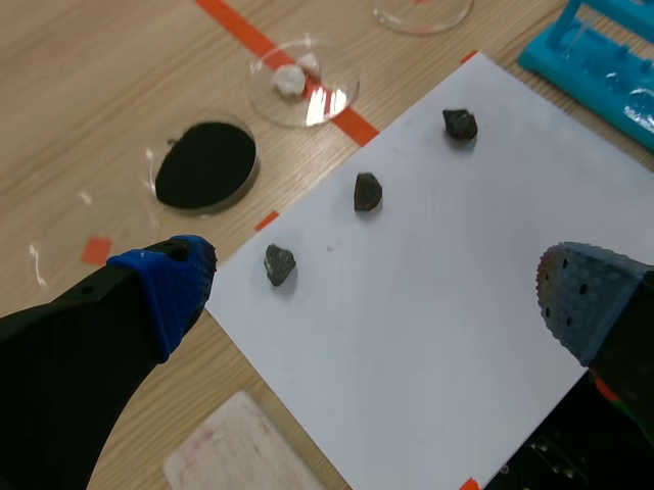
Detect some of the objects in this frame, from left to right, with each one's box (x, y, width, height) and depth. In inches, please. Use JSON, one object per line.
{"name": "petri dish", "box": [28, 191, 132, 110], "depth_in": 11.5}
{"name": "orange tape", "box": [81, 236, 30, 30], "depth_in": 11.2}
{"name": "petri dish", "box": [145, 109, 116, 107], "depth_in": 11.9}
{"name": "black powder", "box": [155, 121, 101, 88], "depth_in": 11.8}
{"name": "pale wooden block", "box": [164, 392, 160, 98], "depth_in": 8.9}
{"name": "orange tape", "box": [196, 0, 182, 146], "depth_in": 12.3}
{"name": "white paper sheet", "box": [207, 54, 447, 436], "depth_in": 10.2}
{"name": "petri dish", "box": [248, 36, 112, 92], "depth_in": 12.6}
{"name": "dark green rock", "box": [264, 244, 32, 43], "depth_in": 10.1}
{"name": "white stone", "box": [272, 64, 34, 36], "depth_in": 12.3}
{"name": "white stone", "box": [296, 52, 25, 29], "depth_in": 12.6}
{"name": "dark green rock", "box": [354, 173, 28, 38], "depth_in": 10.9}
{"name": "dark green rock", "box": [442, 109, 36, 32], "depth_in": 11.4}
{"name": "blue plastic rack", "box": [518, 0, 136, 150], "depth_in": 11.7}

